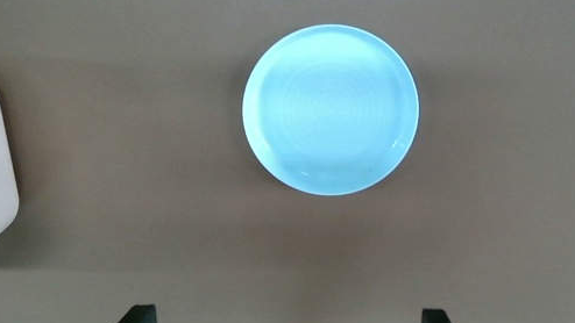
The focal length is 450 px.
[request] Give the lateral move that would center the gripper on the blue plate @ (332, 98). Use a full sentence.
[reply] The off-center distance of the blue plate @ (332, 98) from the gripper centerline is 0.024 m right.
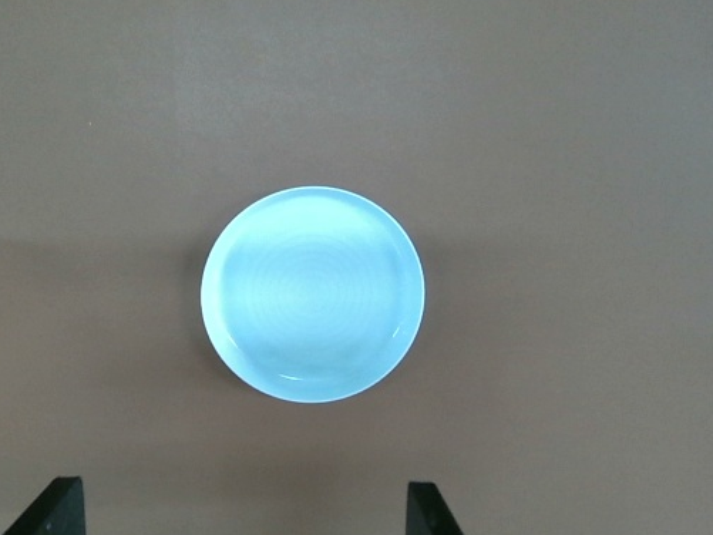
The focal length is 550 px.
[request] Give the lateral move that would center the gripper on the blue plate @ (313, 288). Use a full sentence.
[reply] The off-center distance of the blue plate @ (313, 288) from the gripper centerline is 0.037 m right.
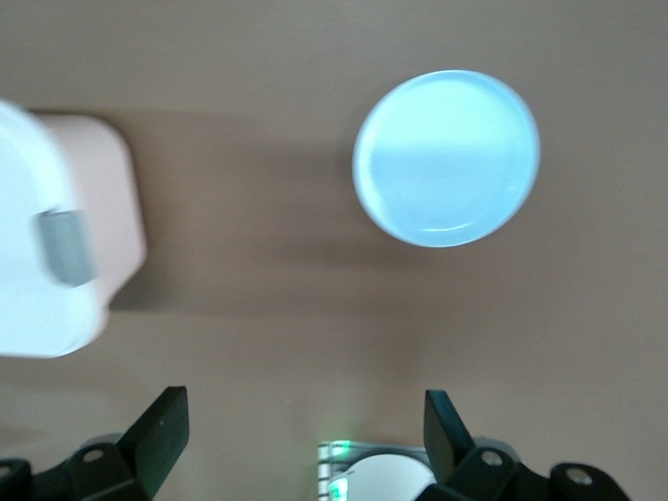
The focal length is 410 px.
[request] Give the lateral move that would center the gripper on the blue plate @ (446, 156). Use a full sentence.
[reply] The off-center distance of the blue plate @ (446, 156) from the gripper centerline is 0.131 m right.
